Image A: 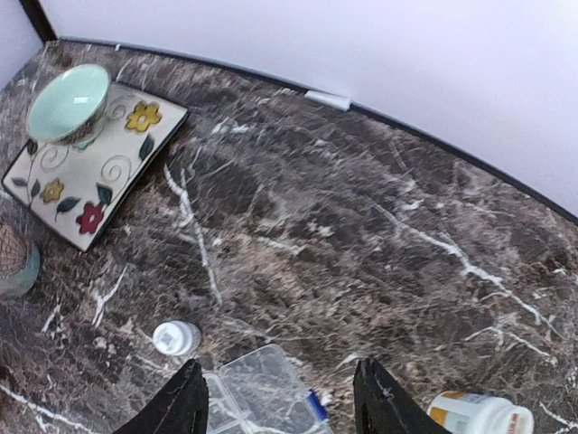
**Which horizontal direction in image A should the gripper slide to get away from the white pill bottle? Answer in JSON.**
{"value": "left"}

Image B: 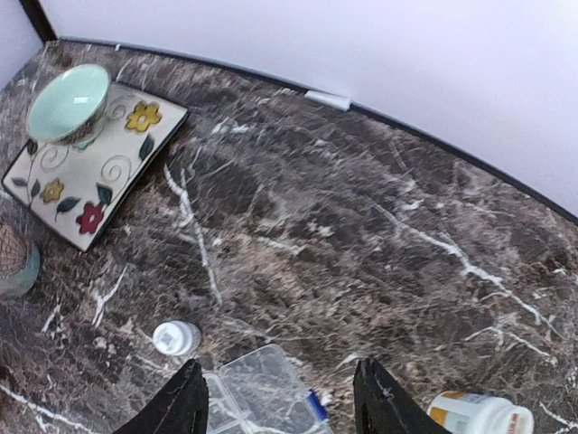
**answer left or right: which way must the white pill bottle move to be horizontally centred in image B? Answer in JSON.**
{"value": "left"}

